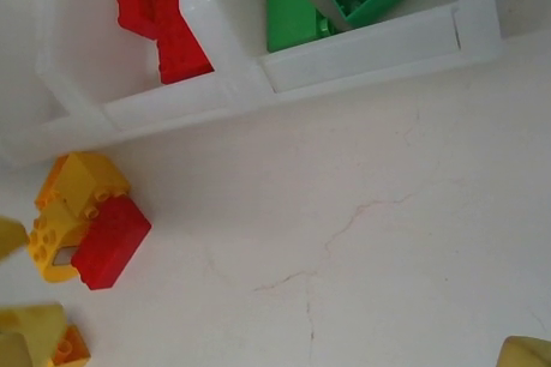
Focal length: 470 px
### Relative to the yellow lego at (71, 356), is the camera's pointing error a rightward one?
yes

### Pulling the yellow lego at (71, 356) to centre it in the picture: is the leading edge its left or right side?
right

